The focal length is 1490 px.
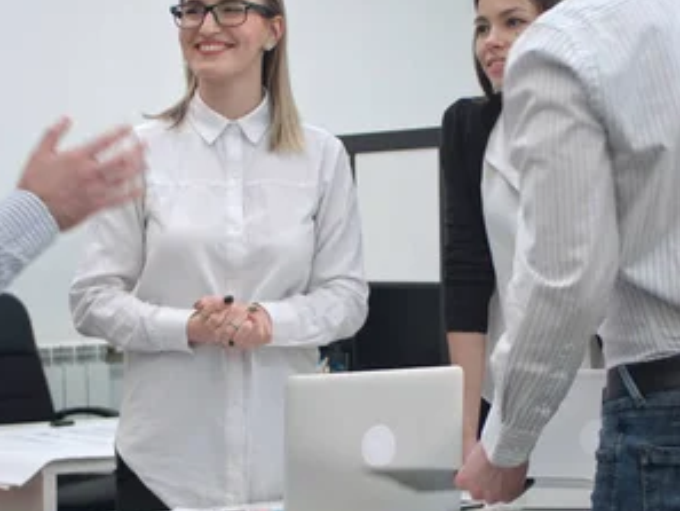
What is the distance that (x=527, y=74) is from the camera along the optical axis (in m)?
1.63

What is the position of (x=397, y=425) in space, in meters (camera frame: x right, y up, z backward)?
(0.08, -0.24, -2.11)

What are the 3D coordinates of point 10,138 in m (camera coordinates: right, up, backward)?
(-1.14, 0.40, -5.20)

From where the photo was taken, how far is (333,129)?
5.99 m

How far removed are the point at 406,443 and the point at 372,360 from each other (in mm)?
1907

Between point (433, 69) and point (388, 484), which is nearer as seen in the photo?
point (388, 484)

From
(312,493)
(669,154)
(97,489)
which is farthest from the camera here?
(97,489)

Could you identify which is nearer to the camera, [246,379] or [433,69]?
[246,379]

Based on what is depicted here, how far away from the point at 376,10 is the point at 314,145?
11.6ft

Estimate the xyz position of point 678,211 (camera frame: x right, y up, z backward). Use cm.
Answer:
(37, 5, -161)

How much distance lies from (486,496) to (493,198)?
0.71m

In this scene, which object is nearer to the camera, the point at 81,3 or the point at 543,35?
the point at 543,35

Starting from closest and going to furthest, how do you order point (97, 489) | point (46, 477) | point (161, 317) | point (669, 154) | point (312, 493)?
point (669, 154) < point (312, 493) < point (161, 317) < point (46, 477) < point (97, 489)

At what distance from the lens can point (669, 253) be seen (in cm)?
161

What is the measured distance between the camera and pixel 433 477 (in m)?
2.19

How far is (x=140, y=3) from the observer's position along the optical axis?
549 cm

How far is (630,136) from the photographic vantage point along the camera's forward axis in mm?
1594

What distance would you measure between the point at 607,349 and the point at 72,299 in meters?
1.19

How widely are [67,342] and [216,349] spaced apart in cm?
288

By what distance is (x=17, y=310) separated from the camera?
4939 mm

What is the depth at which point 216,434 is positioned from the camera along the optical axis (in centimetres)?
251

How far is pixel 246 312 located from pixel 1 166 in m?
2.94

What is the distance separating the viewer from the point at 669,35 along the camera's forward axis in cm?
161
